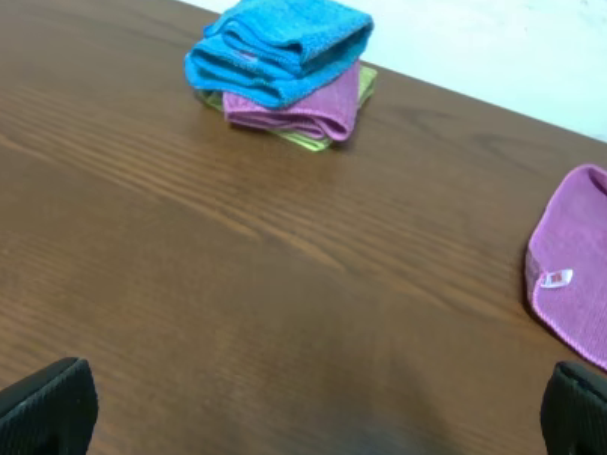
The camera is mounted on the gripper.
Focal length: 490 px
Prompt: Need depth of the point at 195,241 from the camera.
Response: 0.320 metres

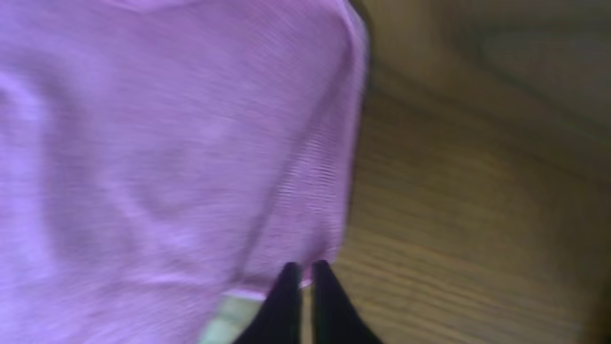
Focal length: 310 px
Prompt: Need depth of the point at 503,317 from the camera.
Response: 0.180 metres

